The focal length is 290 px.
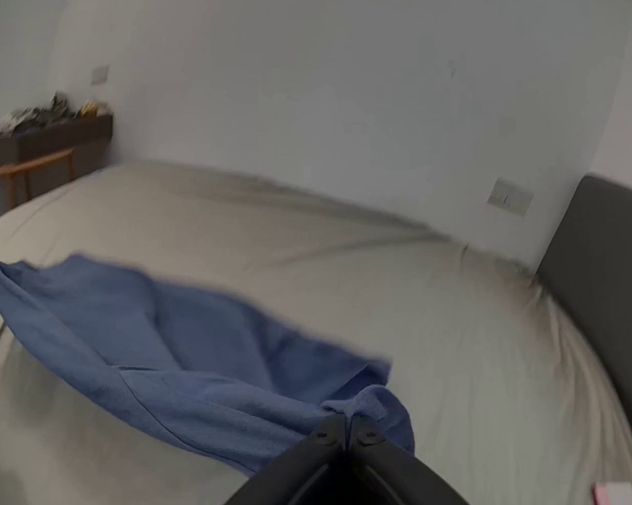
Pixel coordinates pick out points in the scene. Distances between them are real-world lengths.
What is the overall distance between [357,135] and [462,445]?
3.429 ft

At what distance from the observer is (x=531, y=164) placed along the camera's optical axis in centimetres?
89.1

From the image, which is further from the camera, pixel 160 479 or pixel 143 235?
pixel 143 235

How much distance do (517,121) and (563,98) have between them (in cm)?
24.2

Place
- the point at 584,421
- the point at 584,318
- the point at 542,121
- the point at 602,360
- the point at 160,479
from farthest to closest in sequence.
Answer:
the point at 542,121
the point at 584,318
the point at 602,360
the point at 584,421
the point at 160,479

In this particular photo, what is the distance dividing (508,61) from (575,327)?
3.201ft

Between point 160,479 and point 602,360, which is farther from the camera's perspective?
point 602,360

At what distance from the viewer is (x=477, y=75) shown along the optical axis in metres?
0.836

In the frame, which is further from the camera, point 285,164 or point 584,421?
point 285,164

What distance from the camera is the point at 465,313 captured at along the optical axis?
0.615m

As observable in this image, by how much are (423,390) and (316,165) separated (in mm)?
961

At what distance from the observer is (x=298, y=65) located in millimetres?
1002

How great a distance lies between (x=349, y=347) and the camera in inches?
17.95

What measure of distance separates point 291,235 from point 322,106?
22.87 inches

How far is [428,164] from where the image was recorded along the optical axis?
1.027m

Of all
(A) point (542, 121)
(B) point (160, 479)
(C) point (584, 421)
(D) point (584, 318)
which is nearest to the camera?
(B) point (160, 479)

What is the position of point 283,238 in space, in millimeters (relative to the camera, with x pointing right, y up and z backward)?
(-86, 39, -776)

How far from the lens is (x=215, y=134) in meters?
1.205

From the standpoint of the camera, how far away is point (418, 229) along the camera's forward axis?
1.079m

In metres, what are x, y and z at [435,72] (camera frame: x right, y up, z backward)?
(0.406, 0.680, -0.882)

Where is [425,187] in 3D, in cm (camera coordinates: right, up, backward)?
(41.9, 26.5, -106.4)

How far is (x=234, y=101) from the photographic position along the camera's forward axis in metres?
1.123

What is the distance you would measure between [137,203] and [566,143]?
1559 millimetres
